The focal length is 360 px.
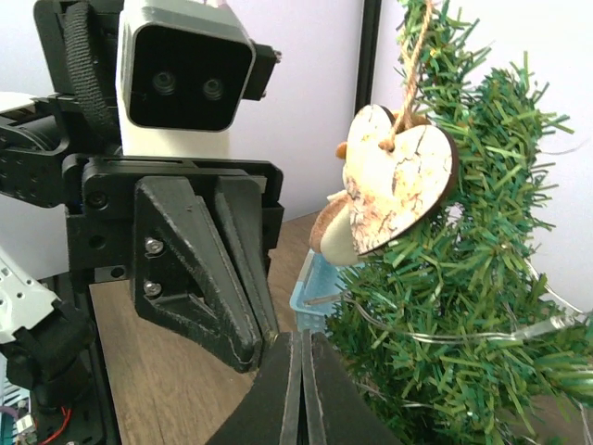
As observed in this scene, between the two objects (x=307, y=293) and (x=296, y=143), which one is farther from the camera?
(x=296, y=143)

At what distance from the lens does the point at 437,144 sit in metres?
0.153

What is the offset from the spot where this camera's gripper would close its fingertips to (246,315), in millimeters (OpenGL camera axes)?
(-17, 4, -22)

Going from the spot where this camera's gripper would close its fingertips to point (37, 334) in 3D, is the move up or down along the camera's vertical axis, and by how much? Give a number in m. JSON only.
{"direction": "down", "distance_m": 0.094}

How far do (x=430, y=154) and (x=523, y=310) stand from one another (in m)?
0.150

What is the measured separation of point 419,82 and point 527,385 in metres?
0.143

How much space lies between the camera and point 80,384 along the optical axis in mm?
480

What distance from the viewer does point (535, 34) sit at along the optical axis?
58.2cm

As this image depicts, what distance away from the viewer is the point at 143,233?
0.483 feet

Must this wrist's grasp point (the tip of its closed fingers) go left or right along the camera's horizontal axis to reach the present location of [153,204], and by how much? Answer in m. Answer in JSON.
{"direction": "left", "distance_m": 0.055}

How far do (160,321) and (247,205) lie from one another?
61mm

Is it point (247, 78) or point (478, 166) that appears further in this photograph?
point (478, 166)

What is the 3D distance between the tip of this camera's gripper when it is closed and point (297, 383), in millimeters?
27

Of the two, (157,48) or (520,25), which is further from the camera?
(520,25)

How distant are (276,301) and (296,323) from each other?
112 millimetres

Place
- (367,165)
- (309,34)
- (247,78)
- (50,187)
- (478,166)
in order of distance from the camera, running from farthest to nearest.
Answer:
(309,34)
(50,187)
(367,165)
(478,166)
(247,78)

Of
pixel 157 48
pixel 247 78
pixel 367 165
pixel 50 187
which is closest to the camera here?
pixel 157 48

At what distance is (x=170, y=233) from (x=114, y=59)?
0.382 feet

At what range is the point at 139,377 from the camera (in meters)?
0.527

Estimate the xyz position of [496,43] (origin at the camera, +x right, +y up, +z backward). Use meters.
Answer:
(0.357, 0.318, -0.634)

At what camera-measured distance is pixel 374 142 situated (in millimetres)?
188

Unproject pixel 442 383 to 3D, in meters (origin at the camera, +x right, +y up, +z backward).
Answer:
(0.066, -0.072, -0.161)

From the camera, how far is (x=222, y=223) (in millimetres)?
143

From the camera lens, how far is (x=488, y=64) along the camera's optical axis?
65.4cm

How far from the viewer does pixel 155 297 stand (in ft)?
0.514

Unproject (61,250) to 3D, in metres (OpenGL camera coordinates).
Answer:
(-0.464, -0.056, -0.713)

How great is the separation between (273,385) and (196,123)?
115mm
